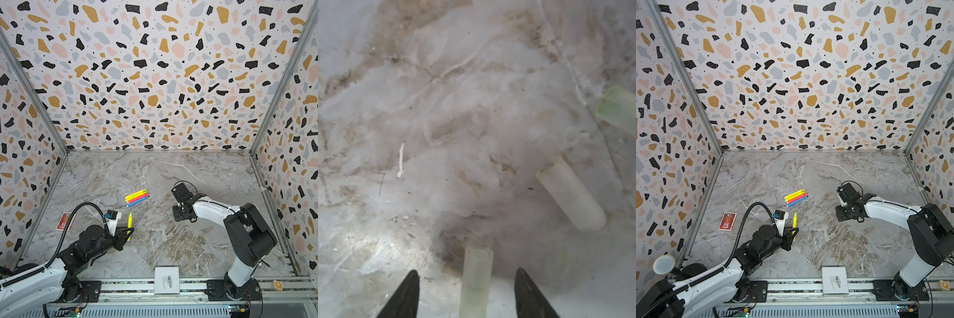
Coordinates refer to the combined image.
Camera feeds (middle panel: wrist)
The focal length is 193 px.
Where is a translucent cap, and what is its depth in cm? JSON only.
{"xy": [475, 288], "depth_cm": 10.7}
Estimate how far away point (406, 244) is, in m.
0.113
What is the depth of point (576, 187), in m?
0.101
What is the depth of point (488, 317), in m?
0.114
